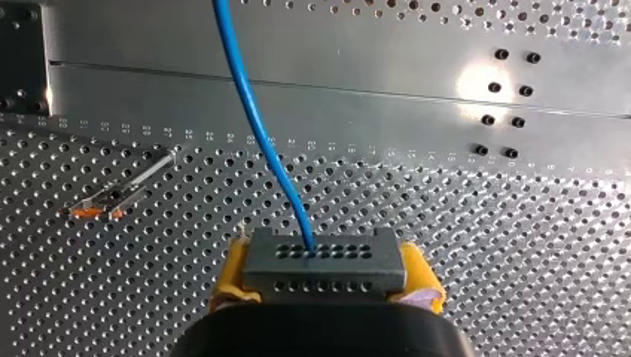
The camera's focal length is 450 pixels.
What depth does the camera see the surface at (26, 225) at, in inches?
18.2 in.

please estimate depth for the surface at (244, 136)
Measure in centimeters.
43.7 cm.

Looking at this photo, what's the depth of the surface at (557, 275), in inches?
19.2 in.

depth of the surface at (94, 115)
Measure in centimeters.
43.0 cm.

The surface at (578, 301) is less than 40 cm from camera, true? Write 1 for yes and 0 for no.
0

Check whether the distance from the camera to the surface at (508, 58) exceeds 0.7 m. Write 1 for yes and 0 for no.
0

